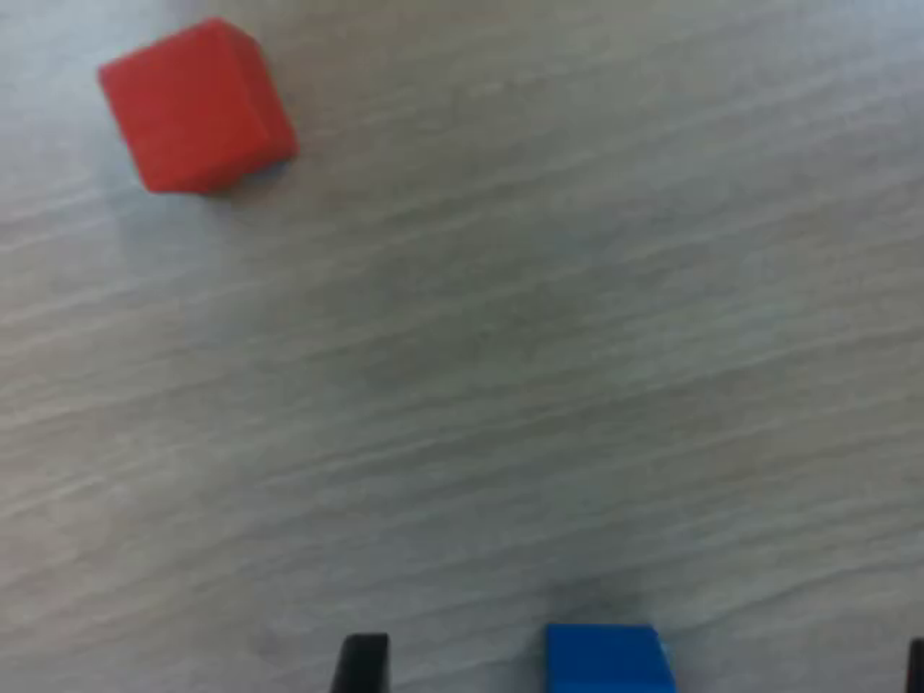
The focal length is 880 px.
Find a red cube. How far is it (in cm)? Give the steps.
Pixel: (194, 100)
Endpoints: (128, 142), (271, 80)
Size in the image = sqrt((271 - 128)^2 + (142 - 80)^2) = 156 px
Physical size: about 3.2 cm
Depth = focal length * physical size / size in the image = 880 * 3.2 / 156 = 18.1 cm
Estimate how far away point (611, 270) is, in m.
0.194
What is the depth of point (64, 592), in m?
0.210
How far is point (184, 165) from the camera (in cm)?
16.7
